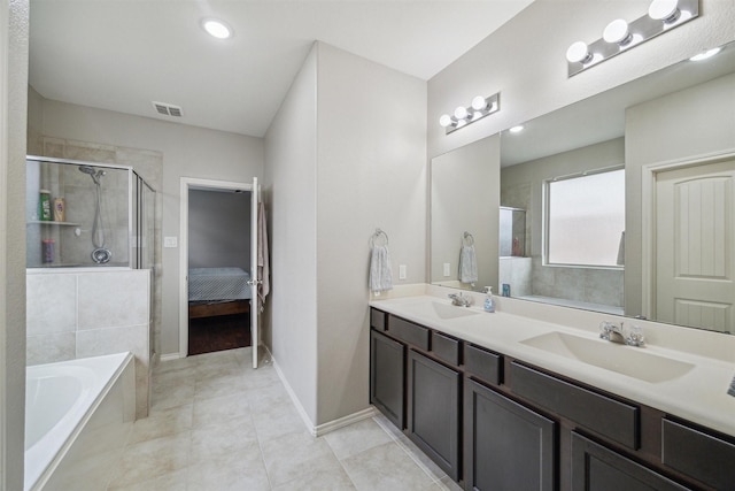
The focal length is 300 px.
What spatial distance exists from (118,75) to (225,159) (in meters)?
1.28

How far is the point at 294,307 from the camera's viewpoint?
8.20 feet

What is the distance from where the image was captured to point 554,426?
43.2 inches

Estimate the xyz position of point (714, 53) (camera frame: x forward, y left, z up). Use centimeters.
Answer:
(115, -135, 74)

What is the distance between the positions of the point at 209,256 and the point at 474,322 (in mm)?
6457

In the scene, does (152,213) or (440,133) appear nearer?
(440,133)

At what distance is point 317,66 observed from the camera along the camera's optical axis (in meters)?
2.03

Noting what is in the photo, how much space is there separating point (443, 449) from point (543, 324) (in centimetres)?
86

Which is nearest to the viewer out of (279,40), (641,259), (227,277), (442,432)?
(641,259)

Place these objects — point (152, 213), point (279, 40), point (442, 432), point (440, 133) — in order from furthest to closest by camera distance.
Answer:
point (152, 213) > point (440, 133) > point (279, 40) > point (442, 432)

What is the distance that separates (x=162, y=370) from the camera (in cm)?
311

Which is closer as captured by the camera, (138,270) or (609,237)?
(609,237)

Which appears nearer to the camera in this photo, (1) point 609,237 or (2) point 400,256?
(1) point 609,237

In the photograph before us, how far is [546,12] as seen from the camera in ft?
5.46

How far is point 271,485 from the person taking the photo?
1.65 m

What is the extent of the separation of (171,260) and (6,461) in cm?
302

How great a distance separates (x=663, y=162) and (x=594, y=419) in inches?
43.8

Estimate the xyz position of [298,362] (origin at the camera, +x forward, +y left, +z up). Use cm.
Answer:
(240, 56, -95)

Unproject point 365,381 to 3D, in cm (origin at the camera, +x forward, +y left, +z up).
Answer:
(226, 1, -103)

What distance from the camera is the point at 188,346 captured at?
148 inches

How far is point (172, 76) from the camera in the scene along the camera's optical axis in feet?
8.14

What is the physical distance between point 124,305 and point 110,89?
196cm

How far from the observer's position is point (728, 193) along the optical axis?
1.12 metres
